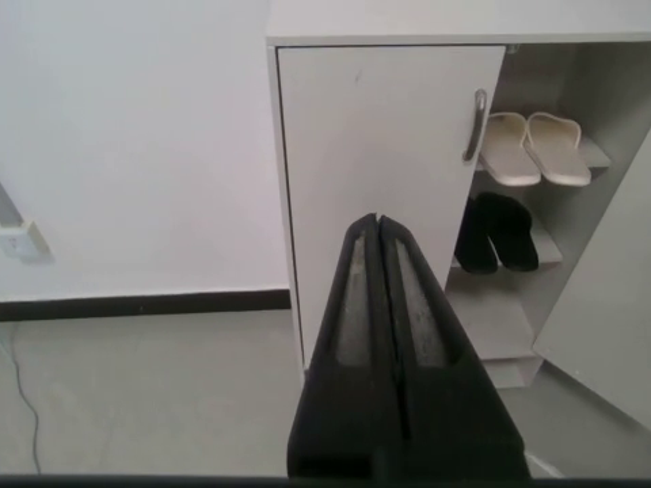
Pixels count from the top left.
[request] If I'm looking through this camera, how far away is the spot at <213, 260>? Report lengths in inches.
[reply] 40.7in.
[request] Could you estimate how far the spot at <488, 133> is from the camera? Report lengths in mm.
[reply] 656mm.
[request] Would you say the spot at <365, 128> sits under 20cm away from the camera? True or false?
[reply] False.
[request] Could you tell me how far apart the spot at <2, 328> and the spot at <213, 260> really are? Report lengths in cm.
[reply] 56.5cm.
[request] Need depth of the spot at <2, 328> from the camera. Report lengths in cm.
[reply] 111.2cm.
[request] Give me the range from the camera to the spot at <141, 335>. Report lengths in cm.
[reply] 109.3cm.
